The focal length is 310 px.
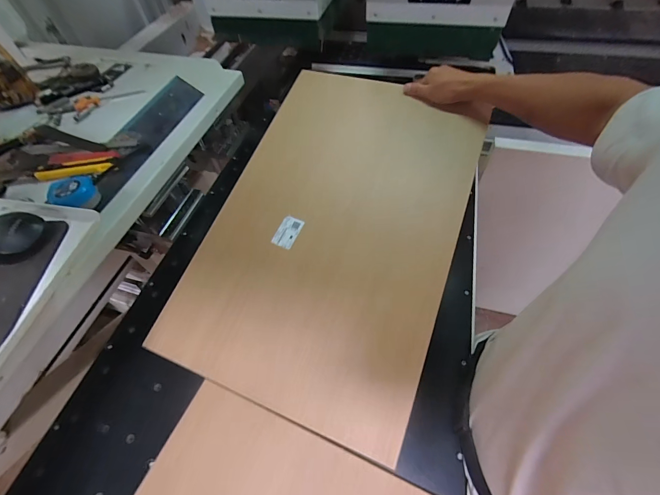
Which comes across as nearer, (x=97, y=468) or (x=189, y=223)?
(x=97, y=468)

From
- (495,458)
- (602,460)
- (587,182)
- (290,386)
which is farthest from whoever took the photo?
(587,182)

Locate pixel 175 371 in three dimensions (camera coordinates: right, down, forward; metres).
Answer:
(-0.245, 0.197, 0.490)

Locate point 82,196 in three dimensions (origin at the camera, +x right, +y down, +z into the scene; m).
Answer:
(-0.406, -0.084, 0.505)

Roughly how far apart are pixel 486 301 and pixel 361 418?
3.424 feet

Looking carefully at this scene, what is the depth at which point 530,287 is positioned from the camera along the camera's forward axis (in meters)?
1.21

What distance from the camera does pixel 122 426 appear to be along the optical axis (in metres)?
0.46

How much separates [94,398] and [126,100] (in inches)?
25.34

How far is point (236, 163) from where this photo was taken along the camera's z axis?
0.76 m

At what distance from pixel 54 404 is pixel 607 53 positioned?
5.826 ft

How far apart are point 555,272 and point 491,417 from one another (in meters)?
1.04

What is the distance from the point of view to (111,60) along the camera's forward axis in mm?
824

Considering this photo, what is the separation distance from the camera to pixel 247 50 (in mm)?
1105

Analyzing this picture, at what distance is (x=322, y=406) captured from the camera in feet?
1.45

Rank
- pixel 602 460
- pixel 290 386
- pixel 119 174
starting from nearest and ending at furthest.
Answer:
pixel 602 460 → pixel 290 386 → pixel 119 174

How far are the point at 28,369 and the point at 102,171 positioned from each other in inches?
19.54

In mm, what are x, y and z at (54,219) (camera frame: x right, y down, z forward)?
(-355, -36, 397)

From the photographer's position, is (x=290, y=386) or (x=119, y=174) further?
(x=119, y=174)

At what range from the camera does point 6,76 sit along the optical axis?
646 millimetres

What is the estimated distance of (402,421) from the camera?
0.42 m

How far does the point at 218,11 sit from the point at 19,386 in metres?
1.01

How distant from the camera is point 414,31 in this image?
0.77m

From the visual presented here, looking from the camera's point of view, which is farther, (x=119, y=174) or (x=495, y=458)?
(x=119, y=174)
